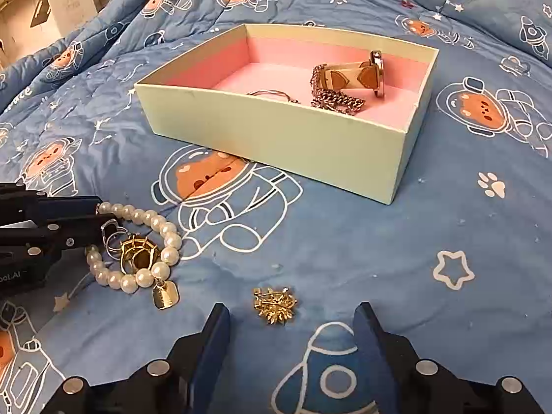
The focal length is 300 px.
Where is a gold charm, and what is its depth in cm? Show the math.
Pixel: (273, 305)
Opposite edges: (253, 306), (295, 305)
Apparent span = √((295 - 253)² + (306 - 305)²) = 42 px
Real span ≈ 1.8 cm
Distance from the camera = focal length × real span / apparent span = 300 × 1.8 / 42 = 12.9 cm
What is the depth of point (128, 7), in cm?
36.8
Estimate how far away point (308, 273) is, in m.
0.134
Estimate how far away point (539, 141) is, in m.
0.174
